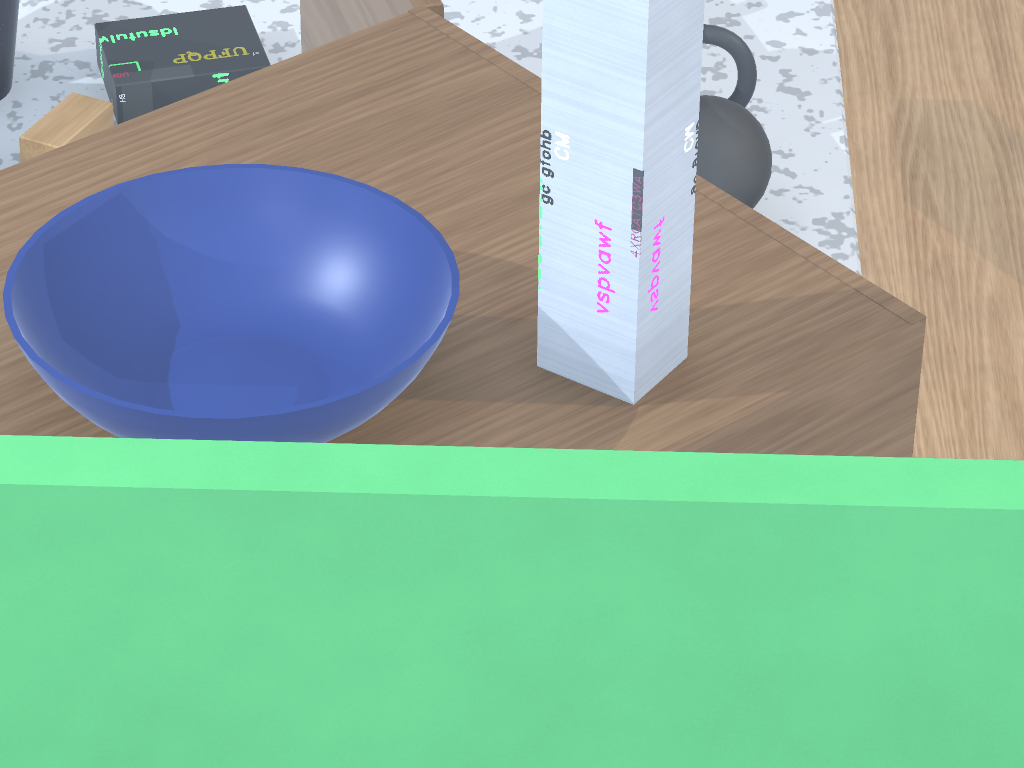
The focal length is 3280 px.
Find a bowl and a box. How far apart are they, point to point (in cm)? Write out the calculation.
Bowl: pixel (232, 303), depth ≈ 126.8 cm
Box: pixel (174, 56), depth ≈ 174.3 cm
Gap across the image ≈ 16.0 cm
Depth gap = 174.3 − 126.8 = 47.5 cm
Straight-line distance = √(gap across the image² + depth gap²) = √(16.0² + 47.5²) = 50.1 cm
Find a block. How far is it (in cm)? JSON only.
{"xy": [66, 124], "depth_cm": 170.3}
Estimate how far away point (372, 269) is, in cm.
125.6
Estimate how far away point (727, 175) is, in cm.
161.6
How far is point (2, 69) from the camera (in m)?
1.74
